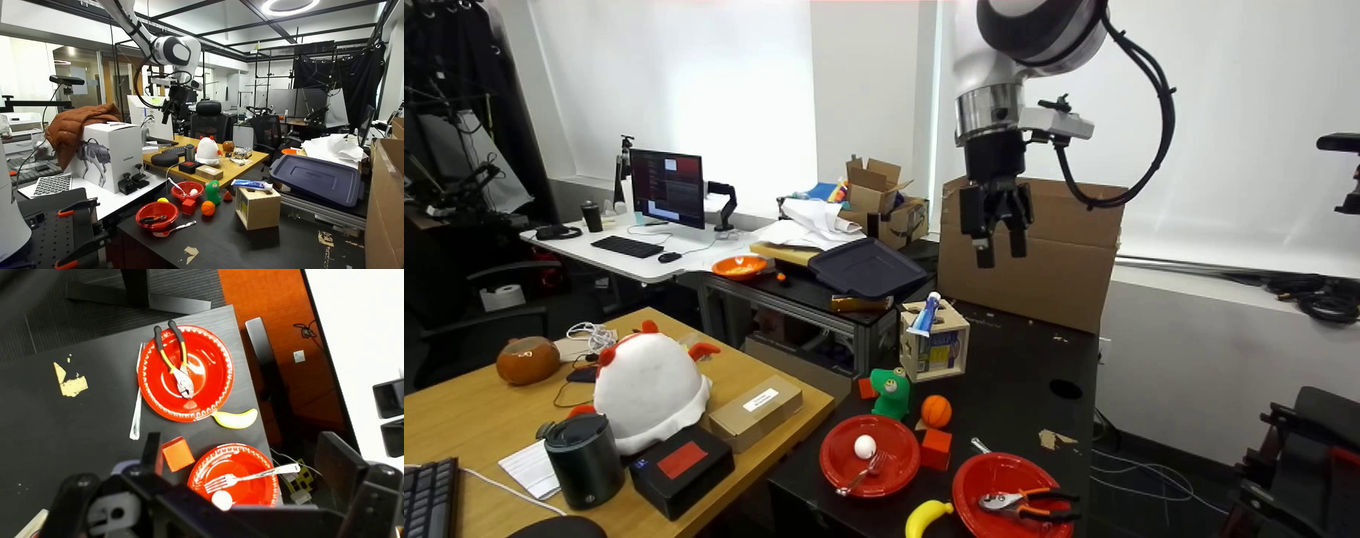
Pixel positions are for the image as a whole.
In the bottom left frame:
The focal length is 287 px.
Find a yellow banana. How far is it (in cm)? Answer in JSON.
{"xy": [236, 419], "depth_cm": 57.2}
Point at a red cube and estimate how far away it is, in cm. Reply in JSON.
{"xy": [178, 454], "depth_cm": 53.8}
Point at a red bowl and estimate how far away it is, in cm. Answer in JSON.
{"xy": [254, 456], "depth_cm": 55.8}
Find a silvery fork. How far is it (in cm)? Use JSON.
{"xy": [230, 479], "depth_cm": 57.7}
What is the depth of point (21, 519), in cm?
56.2
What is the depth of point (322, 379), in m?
1.450
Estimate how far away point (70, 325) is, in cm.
126.9
